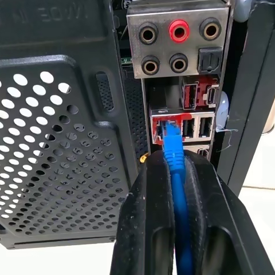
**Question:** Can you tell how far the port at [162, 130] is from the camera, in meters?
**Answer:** 0.115 meters

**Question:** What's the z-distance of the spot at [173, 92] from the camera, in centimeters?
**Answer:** 11.3 centimeters

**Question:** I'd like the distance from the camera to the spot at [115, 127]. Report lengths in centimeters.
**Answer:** 11.5 centimeters

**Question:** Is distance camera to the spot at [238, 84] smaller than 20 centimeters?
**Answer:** yes

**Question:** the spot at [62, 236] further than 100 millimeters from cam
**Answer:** yes

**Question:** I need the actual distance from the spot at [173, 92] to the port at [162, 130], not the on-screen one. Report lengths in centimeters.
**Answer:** 2.0 centimeters

